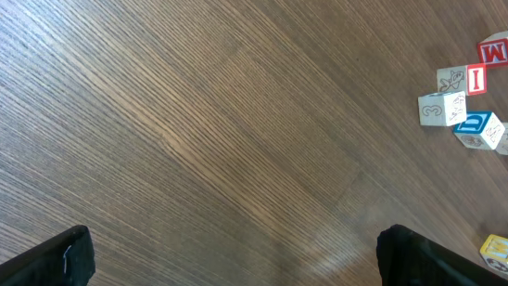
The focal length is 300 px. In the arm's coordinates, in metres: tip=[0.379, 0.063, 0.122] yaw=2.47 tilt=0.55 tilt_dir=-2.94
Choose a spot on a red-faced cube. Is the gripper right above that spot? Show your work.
Red-faced cube: pixel (502, 49)
Where the gripper would land: (172, 172)
Gap right in the image ~ 0.349 m
Gap up in the image ~ 0.118 m
Image right, in the arm's axes = (cos(yaw), sin(yaw)) = (cos(2.47), sin(2.47)) = (-0.783, 0.622)
Image up, in the arm's axes = (-sin(yaw), cos(yaw)) = (-0.622, -0.783)
Move = gap right * image right + gap up * image up = 0.349 * (-0.783, 0.622) + 0.118 * (-0.622, -0.783) = (-0.347, 0.125) m
Goal = tip + move = (0.379, 0.063) + (-0.347, 0.125) = (0.032, 0.188) m
Length of the move = sqrt((-0.347)**2 + 0.125**2) = 0.369 m
Lined up (within 0.02 m)? 0.369 >= 0.02, so no
